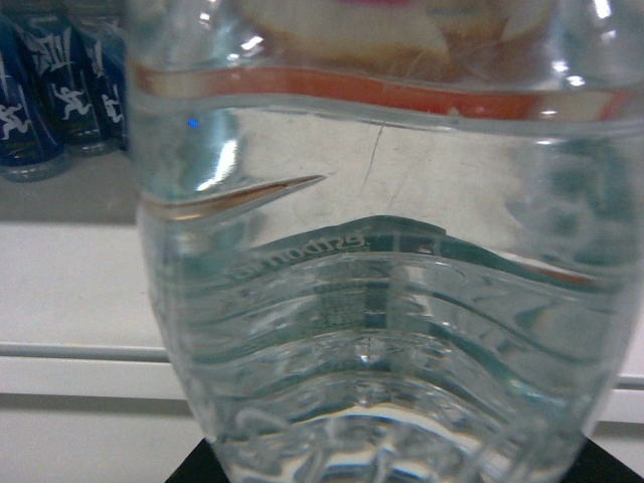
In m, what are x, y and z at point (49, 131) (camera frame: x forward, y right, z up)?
(0.418, -0.295, 0.127)

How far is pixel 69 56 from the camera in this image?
40.6 centimetres

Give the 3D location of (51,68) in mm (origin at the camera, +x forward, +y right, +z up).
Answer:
(405, -283, 187)

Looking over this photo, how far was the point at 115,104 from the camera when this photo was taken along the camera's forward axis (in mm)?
424

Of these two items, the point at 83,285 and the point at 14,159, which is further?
the point at 14,159

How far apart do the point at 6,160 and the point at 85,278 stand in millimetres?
210

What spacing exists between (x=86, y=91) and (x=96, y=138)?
0.171 feet

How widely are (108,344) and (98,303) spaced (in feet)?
0.141

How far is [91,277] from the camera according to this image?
306 mm

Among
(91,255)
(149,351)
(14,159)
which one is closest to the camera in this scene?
(149,351)

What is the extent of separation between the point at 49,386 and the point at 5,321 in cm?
5.6

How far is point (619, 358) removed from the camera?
19.9cm

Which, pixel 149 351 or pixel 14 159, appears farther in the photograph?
pixel 14 159

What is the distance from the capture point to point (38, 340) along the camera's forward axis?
257 millimetres

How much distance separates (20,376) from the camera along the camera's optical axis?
0.259 meters

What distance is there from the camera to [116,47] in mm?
386

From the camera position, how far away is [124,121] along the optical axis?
0.433m
